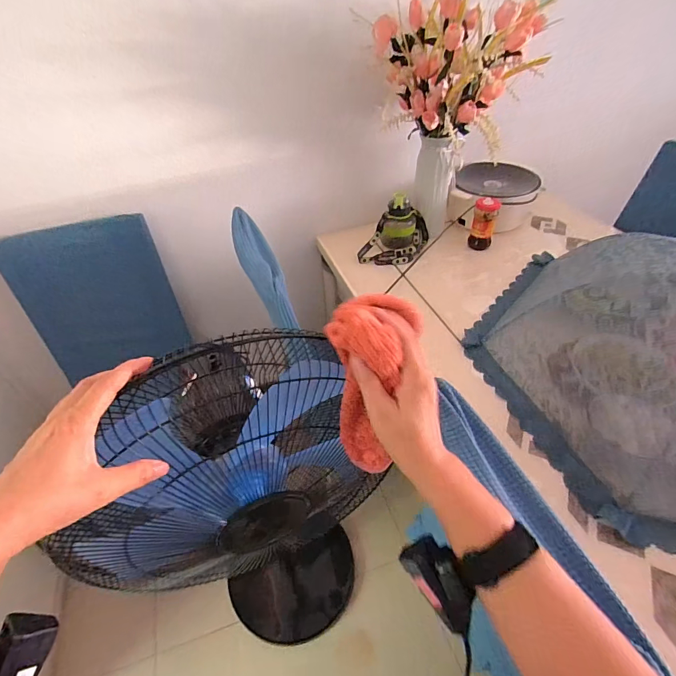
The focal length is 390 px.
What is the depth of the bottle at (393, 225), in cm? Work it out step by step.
Endpoints: (404, 193), (361, 263)
True size ~ 25.5 cm
Size in the image = sqrt((404 - 361)**2 + (263 - 193)**2) = 82 px
Depth = focal length * true size / size in the image = 390 * 25.5 / 82 = 121.3 cm
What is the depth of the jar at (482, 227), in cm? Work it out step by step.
Endpoints: (489, 197), (475, 250)
True size ~ 17.2 cm
Size in the image = sqrt((489 - 475)**2 + (250 - 197)**2) = 55 px
Depth = focal length * true size / size in the image = 390 * 17.2 / 55 = 122.0 cm
